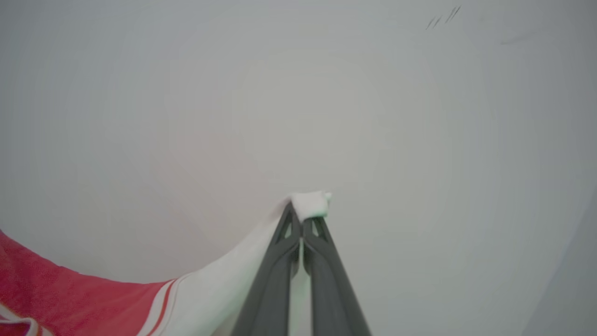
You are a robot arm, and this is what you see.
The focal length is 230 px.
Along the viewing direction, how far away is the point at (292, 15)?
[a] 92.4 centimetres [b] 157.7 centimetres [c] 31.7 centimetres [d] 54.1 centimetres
c
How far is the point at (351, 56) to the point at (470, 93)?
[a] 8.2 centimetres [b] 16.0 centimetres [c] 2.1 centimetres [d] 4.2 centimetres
b
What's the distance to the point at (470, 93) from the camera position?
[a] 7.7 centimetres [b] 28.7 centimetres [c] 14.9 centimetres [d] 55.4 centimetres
b
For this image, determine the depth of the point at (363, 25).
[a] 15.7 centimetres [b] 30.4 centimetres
b
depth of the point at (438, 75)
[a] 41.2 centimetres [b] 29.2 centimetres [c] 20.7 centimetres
b
